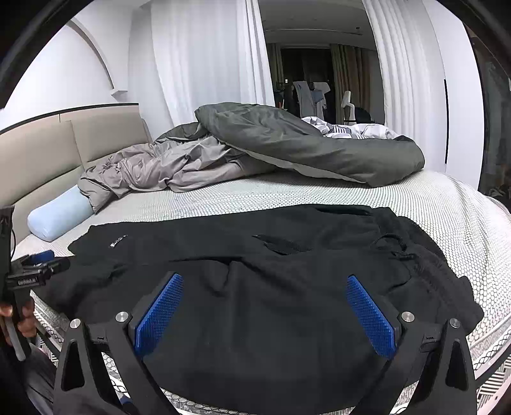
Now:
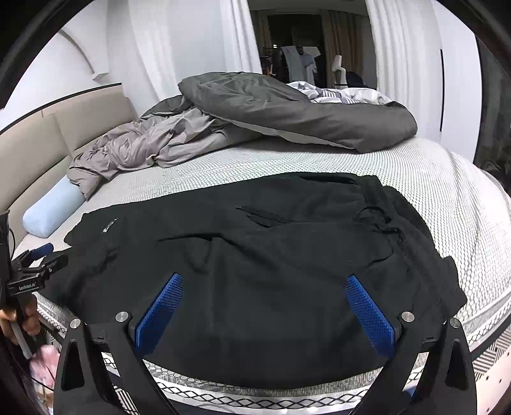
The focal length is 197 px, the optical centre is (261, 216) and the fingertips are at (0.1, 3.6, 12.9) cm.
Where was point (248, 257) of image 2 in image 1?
[270, 282]
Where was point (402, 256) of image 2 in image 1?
[421, 280]
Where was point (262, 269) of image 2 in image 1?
[283, 293]
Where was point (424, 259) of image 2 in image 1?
[442, 280]
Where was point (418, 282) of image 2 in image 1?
[438, 301]
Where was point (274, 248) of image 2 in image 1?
[296, 273]
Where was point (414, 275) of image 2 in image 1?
[433, 295]
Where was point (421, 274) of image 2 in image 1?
[439, 294]
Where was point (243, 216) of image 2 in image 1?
[259, 244]
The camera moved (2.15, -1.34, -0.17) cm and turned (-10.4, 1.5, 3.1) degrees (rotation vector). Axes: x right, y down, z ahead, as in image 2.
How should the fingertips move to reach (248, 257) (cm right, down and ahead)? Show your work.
Same point in image 1: (270, 282)
Lens distortion: small
With the camera's turn undone = (270, 282) rotated by (10.4, -1.5, -3.1) degrees = (267, 244)
Shift in x = 267 - 248 = 19 px
Pixels from centre = 267 - 261 = 6 px
Depth = (focal length * move right - pixels from centre * move ahead) / shift = (197 * 2.15 - 6 * (-0.17)) / 19 = (423.55 - (-1.02)) / 19 = 424.57 / 19 = 22.3 cm
Right of the camera = (x - centre x) * depth / focal length = (248 - 261) * 22.3 / 197 = -1.5 cm
Down from the camera = (y - centre y) * depth / focal length = (257 - 216) * 22.3 / 197 = 4.6 cm
Offset = (right, down, depth) - fingertips = (-1.5, 4.6, 22.3) - (0.1, 3.6, 12.9) = (-1.6, 1.0, 9.4) cm
Between the fingers? no
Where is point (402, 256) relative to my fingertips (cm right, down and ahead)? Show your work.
Same point in image 1: (421, 280)
Lens distortion: too large to triangulate
Estimated depth: about 17.5 cm
Right of the camera: about 15.9 cm
Down from the camera: about 4.6 cm
Offset = (right, down, depth) - fingertips = (15.9, 4.6, 17.5) - (0.1, 3.6, 12.9) = (15.8, 1.0, 4.6) cm
Between the fingers? no
